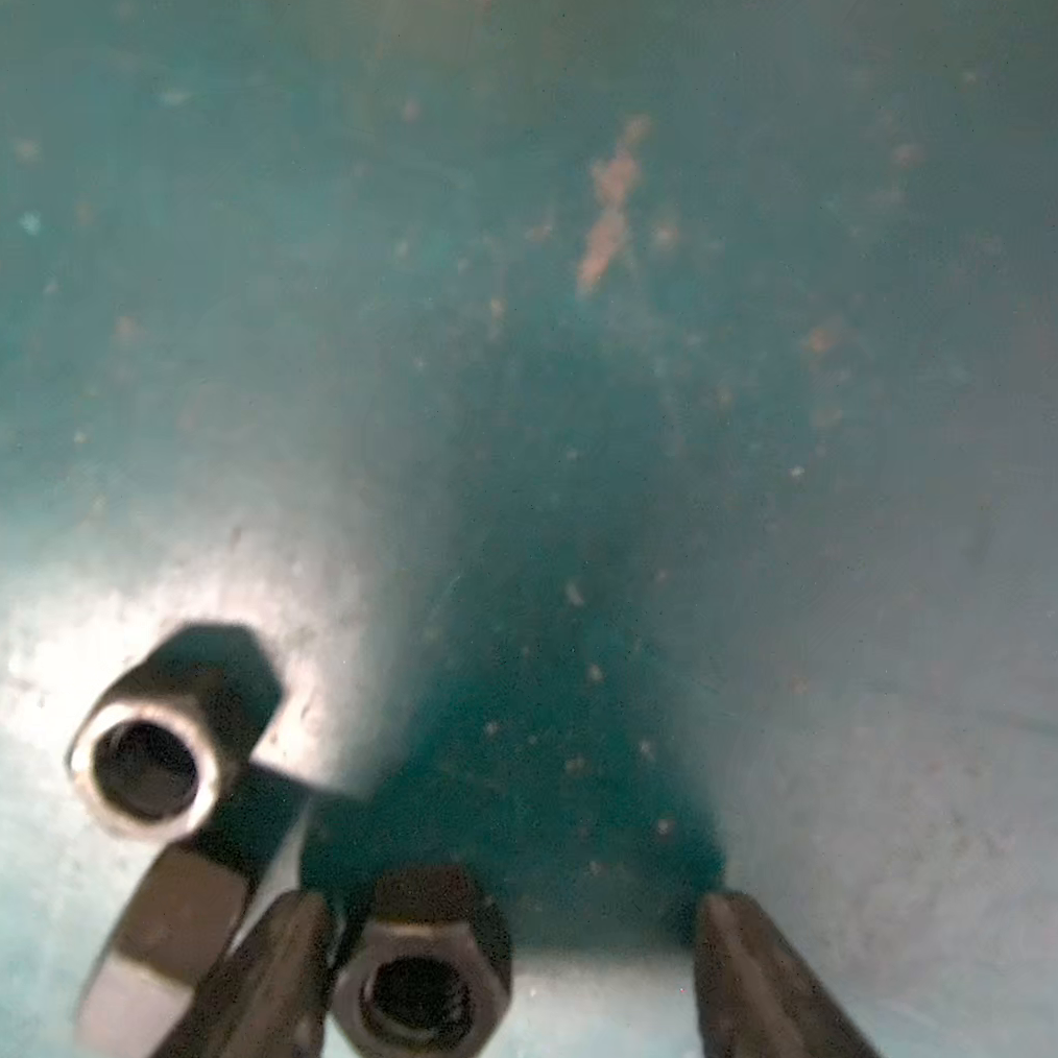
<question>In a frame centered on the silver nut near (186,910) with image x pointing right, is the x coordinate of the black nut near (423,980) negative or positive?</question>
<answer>positive</answer>
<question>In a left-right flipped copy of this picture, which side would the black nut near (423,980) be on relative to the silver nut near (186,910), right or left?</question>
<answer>left</answer>
